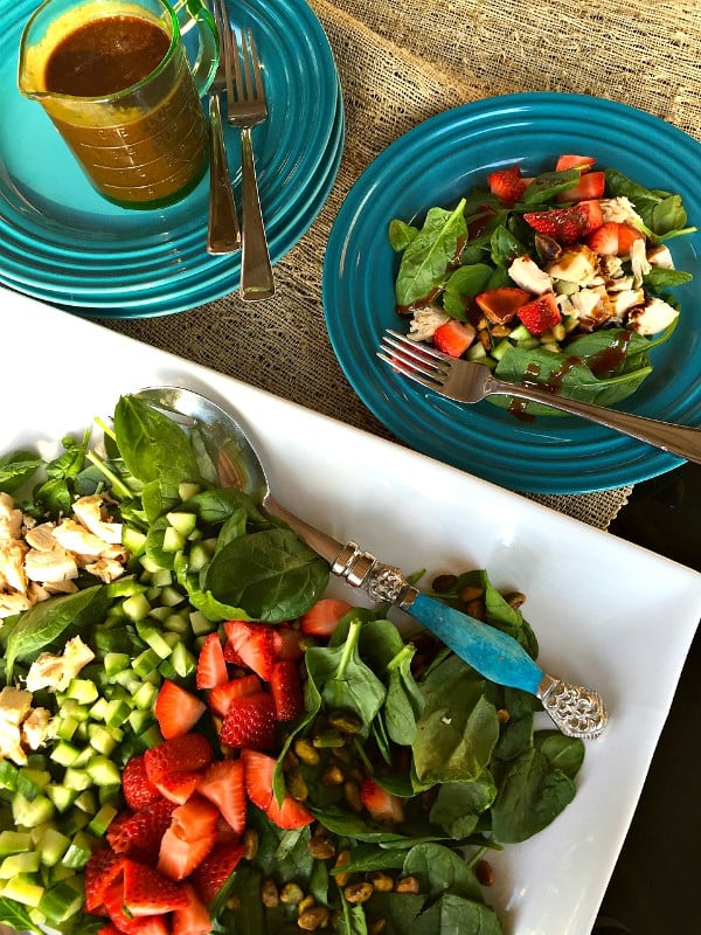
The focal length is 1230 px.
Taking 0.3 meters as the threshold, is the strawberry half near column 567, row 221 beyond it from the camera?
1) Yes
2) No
1)
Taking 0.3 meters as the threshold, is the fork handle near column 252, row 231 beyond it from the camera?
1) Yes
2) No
1)
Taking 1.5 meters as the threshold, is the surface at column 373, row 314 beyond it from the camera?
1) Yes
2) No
2)
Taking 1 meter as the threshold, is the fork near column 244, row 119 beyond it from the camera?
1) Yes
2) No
2)
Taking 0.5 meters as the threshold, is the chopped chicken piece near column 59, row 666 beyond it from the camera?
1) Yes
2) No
1)
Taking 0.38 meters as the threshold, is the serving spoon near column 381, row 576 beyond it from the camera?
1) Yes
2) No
1)
